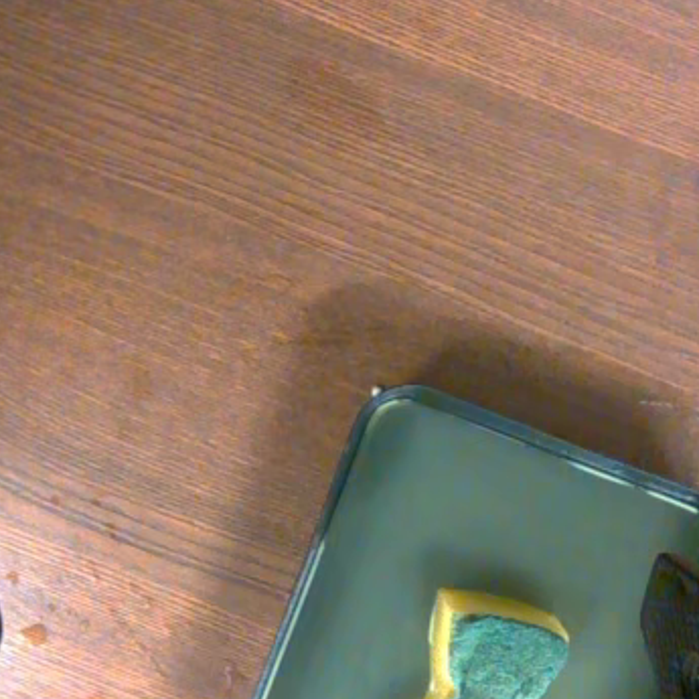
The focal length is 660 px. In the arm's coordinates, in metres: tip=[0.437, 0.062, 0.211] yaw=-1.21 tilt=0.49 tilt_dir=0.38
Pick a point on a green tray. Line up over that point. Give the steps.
Green tray: pixel (475, 505)
Going straight down, the gripper lands at: (329, 450)
Offset right in the image ≈ 0.069 m
Offset up in the image ≈ -0.025 m
Image right, in the arm's axes = (cos(yaw), sin(yaw)) = (cos(-1.21), sin(-1.21)) = (0.353, -0.936)
Image up, in the arm's axes = (-sin(yaw), cos(yaw)) = (0.936, 0.353)
Move = offset right · image right + offset up · image up = 0.069 · (0.353, -0.936) + (-0.025) · (0.936, 0.353) = (0.001, -0.073) m
Target = tip + move = (0.437, 0.062) + (0.001, -0.073) = (0.438, -0.011) m
Length of the move = √(0.001² + (-0.073)²) = 0.073 m
Lined up before moving (within 0.02 m)? 0.073 ≥ 0.02, so no
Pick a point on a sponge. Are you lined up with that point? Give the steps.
Sponge: pixel (497, 641)
Going straight down, the gripper lands at: (329, 450)
Offset right in the image ≈ 0.073 m
Offset up in the image ≈ -0.078 m
Image right, in the arm's axes = (cos(yaw), sin(yaw)) = (cos(-1.21), sin(-1.21)) = (0.353, -0.936)
Image up, in the arm's axes = (-sin(yaw), cos(yaw)) = (0.936, 0.353)
Move = offset right · image right + offset up · image up = 0.073 · (0.353, -0.936) + (-0.078) · (0.936, 0.353) = (-0.047, -0.096) m
Target = tip + move = (0.437, 0.062) + (-0.047, -0.096) = (0.390, -0.034) m
Length of the move = √((-0.047)² + (-0.096)²) = 0.107 m
Lined up (within 0.02 m)? 0.107 ≥ 0.02, so no
